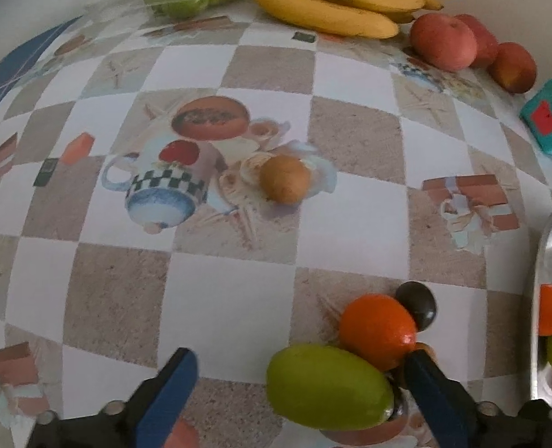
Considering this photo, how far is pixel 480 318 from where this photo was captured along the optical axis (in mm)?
133

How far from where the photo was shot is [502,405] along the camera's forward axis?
0.360 feet

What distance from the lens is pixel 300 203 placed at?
0.495ft

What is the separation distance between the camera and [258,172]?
157mm

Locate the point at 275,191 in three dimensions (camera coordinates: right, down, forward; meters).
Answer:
(0.000, -0.016, 0.135)

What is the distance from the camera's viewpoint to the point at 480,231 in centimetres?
15.4

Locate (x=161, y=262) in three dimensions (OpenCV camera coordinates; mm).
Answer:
(-60, 18, 134)

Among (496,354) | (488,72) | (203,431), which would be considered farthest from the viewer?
(488,72)

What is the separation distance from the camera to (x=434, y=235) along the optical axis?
15.0cm

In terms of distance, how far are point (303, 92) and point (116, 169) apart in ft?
0.44

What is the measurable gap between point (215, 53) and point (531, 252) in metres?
0.31

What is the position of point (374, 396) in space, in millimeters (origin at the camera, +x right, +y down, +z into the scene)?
(36, 63, 82)

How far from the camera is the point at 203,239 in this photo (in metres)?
0.14

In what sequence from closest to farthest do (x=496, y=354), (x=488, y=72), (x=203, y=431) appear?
(x=203, y=431), (x=496, y=354), (x=488, y=72)

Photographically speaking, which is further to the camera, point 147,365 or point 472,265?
point 472,265

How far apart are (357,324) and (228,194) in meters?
0.10

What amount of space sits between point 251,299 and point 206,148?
0.09m

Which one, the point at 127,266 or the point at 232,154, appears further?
the point at 232,154

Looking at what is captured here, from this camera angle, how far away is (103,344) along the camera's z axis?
0.379 ft

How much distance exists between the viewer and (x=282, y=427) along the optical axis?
0.350 feet

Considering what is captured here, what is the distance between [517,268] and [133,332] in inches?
10.18

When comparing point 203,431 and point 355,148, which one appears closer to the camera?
point 203,431

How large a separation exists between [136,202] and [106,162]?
0.146 ft
